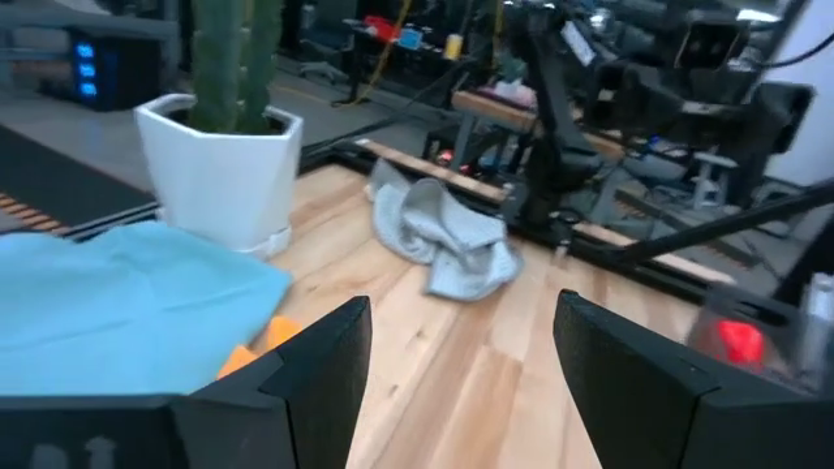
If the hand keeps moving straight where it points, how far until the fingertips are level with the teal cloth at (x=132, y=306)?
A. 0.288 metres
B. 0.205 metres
B
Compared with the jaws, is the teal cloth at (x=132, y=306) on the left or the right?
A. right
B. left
B
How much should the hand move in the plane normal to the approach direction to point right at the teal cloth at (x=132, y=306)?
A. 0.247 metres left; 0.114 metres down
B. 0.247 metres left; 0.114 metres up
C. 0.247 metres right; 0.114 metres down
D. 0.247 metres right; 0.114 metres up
A
